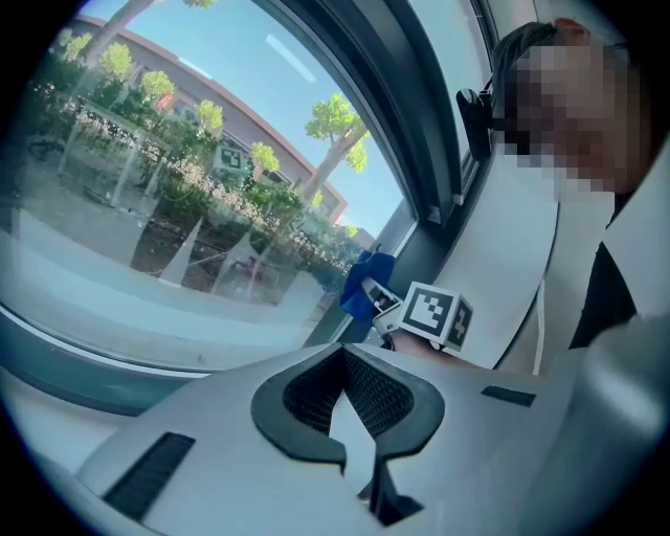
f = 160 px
Depth estimate for the surface at x=406, y=187, please. Answer in cm. 33.9 cm
Would you say the surface at x=223, y=218 sits under 10 cm away from the camera? (yes/no) no
How far is the surface at x=406, y=187 to the surface at x=223, y=218 (cm)? 38.5 cm
Estimate, in the real 3D scene, the distance from the surface at x=395, y=391 to the surface at x=468, y=310. Answer in cm. 18.4 cm
Between the surface at x=292, y=360 and the surface at x=249, y=162, what's closest to the camera? the surface at x=292, y=360
